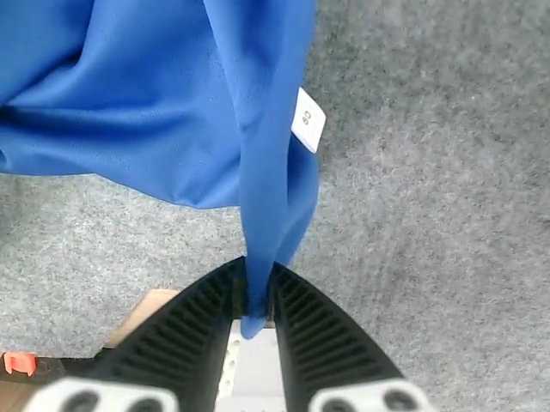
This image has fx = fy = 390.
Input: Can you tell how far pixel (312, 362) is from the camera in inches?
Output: About 3.5 in
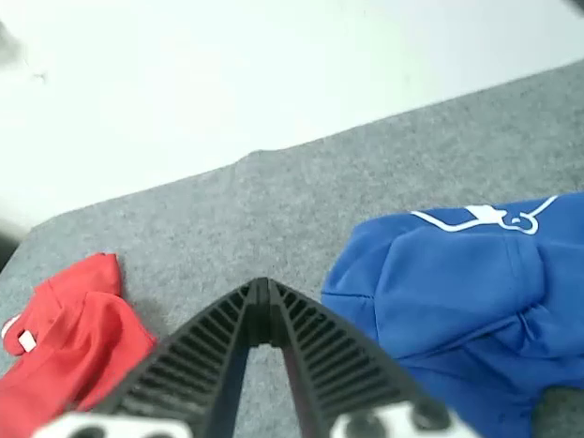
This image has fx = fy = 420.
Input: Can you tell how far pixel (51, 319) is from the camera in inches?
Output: About 16.3 in
